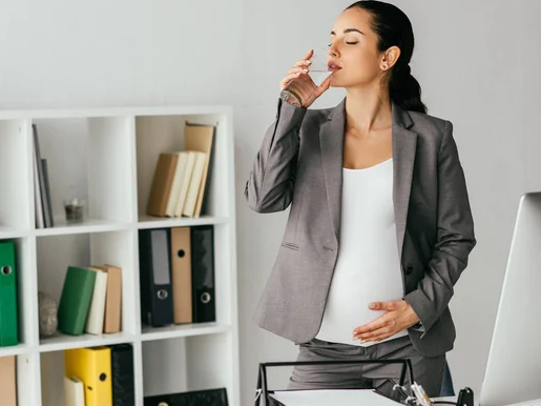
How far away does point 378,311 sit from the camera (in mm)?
2337

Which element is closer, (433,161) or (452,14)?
(433,161)

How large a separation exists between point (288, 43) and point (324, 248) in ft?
5.06

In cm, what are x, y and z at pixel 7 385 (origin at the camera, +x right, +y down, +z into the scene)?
(-86, 60, 313)

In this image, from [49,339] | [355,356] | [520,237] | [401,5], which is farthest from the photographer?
[401,5]

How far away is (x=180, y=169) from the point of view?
10.7ft

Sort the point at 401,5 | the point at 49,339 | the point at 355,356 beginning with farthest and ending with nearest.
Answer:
the point at 401,5 → the point at 49,339 → the point at 355,356

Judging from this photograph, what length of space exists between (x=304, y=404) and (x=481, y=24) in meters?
2.78

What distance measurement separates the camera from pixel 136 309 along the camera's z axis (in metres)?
3.13

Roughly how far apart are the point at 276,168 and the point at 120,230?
3.16ft

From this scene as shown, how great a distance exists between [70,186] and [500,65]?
1.99 metres

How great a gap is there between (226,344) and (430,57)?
5.06 ft

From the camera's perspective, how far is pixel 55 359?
3.37 meters

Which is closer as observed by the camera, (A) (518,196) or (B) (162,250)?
(B) (162,250)

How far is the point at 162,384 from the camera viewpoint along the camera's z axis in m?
3.57

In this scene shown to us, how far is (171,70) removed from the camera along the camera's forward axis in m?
3.50

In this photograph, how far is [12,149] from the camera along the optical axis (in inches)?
120

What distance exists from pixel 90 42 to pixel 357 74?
1298mm

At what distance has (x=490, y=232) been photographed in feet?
14.0

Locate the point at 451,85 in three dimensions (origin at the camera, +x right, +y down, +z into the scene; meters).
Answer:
(0.77, -0.50, 4.08)

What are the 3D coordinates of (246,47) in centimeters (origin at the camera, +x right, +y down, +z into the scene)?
(-9, -59, 363)

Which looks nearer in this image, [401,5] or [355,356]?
[355,356]

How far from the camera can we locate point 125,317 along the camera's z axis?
3.21 m
